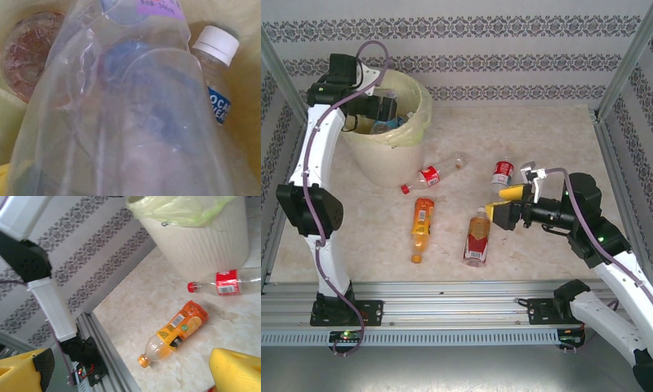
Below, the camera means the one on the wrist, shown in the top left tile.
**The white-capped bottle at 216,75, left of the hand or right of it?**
right

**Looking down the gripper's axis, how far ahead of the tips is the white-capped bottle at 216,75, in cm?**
12.2 centimetres

